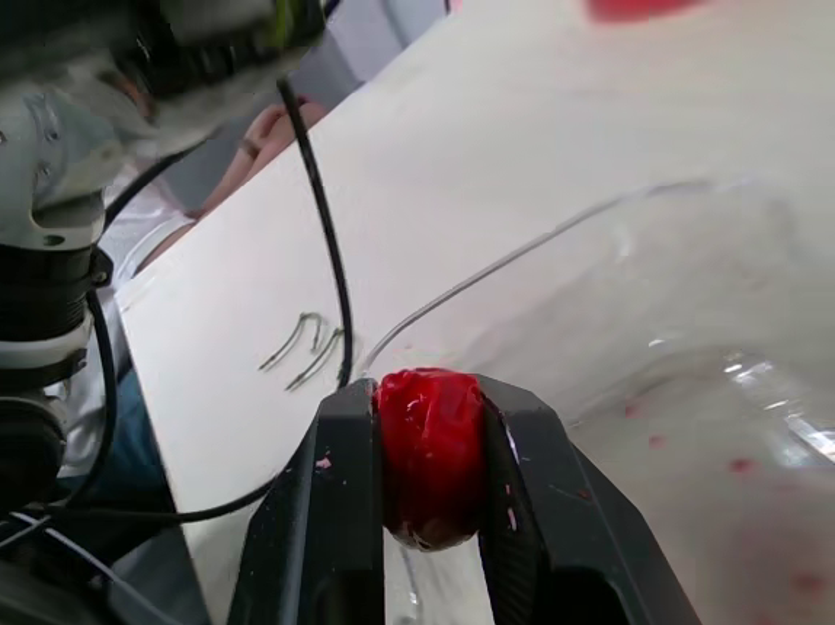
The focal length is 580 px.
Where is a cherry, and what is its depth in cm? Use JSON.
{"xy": [428, 458], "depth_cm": 7.7}
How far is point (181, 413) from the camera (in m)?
0.414
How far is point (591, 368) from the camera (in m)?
0.246
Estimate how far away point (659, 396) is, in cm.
22.2
